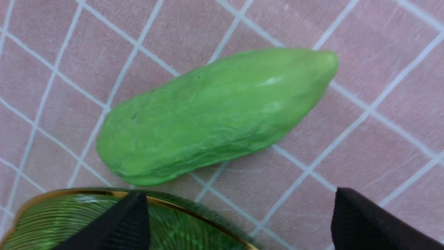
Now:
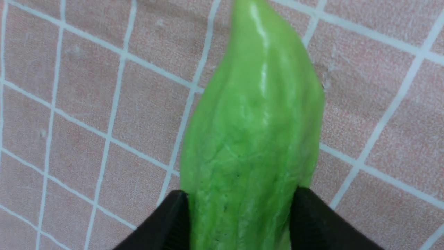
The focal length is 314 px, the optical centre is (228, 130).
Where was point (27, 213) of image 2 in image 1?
out of view
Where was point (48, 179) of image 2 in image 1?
[9, 35]
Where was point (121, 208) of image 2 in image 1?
[80, 77]
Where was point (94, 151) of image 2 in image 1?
[64, 14]
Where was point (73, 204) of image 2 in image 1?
[30, 66]
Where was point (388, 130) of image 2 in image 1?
[331, 43]
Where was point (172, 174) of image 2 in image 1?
[139, 51]
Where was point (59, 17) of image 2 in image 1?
out of view
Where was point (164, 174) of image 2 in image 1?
[131, 49]
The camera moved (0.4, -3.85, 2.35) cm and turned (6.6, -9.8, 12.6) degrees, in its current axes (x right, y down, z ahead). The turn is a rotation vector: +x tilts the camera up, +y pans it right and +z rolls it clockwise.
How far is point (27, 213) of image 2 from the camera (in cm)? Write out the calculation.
Same point in image 1: out of view, so can't triangulate
Depth ≈ 21.6 cm
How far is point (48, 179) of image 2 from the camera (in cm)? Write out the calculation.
Same point in image 1: (9, 35)
Lens distortion: small
Corrected for the turn = (9, 35) rotated by (-6.6, 9.8, -12.6) degrees = (74, 119)
Disparity in y = 119 − 179 = -60 px
Pixels from centre = 119 − 130 = -11 px
Depth = (focal length × move down − pixels from centre × move ahead) / disparity = (314 × (-3.85) − (-11) × 2.35) / (-60) = (-1208.9 − (-25.85)) / (-60) = -1183.05 / (-60) = 19.7 cm
